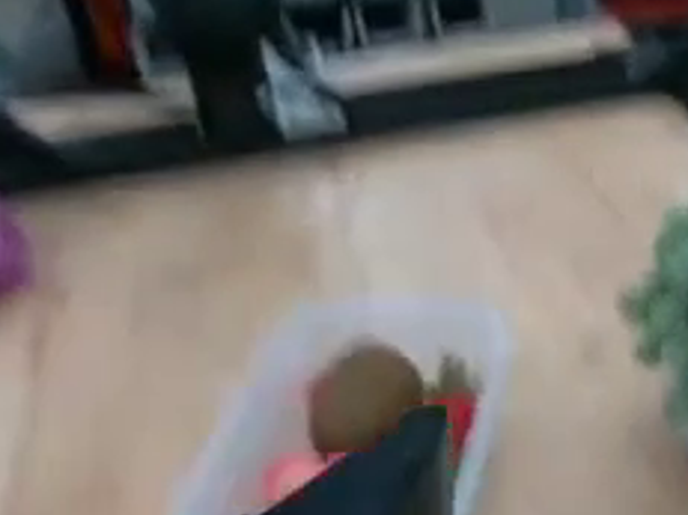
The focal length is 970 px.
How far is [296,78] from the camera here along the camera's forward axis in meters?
0.828

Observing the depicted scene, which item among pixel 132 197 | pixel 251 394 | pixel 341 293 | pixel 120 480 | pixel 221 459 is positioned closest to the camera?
pixel 221 459

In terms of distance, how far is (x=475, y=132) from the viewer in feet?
2.603

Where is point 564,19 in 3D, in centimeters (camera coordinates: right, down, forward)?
(67.9, -73.5, 291.0)

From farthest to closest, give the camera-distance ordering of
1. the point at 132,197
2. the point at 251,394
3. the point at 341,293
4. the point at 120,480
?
the point at 132,197
the point at 341,293
the point at 120,480
the point at 251,394

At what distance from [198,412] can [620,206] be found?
12.64 inches

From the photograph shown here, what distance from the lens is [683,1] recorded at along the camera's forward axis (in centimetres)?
282.6

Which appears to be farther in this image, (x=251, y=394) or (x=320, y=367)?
(x=320, y=367)

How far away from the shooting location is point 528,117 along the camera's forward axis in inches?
31.83

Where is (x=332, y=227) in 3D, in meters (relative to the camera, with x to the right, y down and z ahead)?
(-0.005, -0.021, 0.696)

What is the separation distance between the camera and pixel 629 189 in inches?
26.93

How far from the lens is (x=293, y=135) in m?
0.804

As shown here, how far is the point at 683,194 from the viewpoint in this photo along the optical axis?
0.665 meters

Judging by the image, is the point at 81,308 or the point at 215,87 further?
the point at 215,87

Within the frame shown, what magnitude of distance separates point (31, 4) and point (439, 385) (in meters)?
2.677

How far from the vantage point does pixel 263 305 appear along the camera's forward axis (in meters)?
0.624

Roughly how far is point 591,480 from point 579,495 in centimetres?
1.1

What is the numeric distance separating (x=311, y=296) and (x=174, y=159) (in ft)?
0.740

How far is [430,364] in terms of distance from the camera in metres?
0.511

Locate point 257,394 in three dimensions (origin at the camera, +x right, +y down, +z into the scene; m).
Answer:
(-0.039, 0.066, 0.477)

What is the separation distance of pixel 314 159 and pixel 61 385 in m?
0.289

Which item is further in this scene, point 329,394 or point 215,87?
point 215,87

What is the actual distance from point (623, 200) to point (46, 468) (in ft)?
1.324
